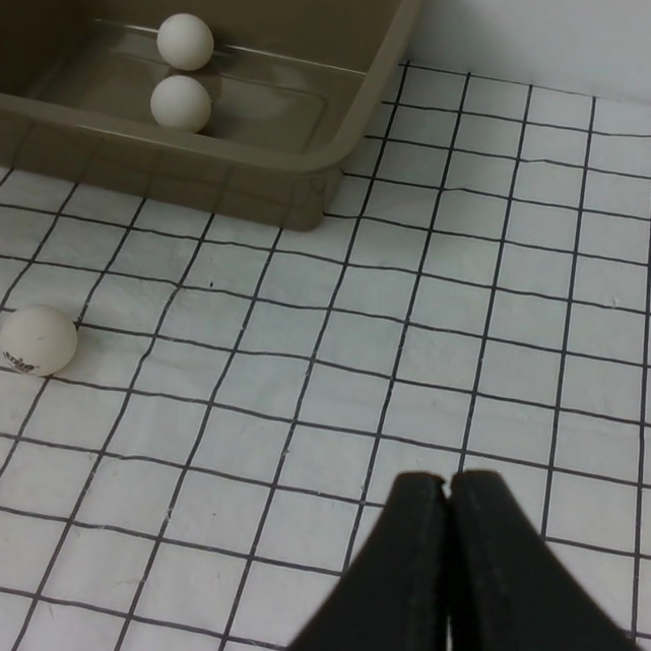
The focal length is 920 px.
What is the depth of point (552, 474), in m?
0.495
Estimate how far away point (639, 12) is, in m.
0.630
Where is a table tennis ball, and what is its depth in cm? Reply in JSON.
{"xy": [185, 40], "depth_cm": 67.3}
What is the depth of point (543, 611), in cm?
8.2
